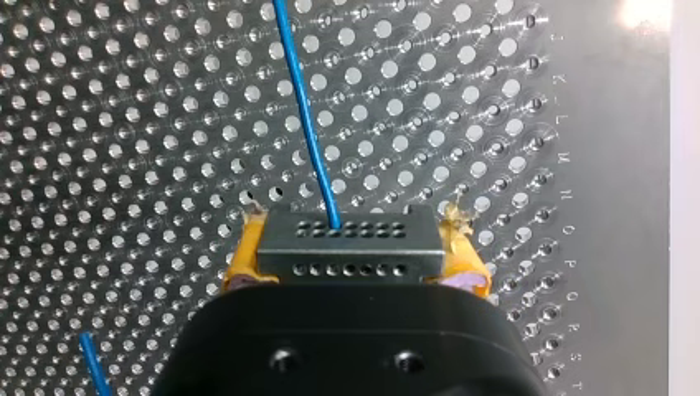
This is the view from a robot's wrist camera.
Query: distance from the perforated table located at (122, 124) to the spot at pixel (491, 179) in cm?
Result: 23.0
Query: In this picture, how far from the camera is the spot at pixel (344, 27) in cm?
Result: 28.9
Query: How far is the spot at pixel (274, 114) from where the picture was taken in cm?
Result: 29.5
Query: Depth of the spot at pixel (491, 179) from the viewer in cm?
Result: 30.2
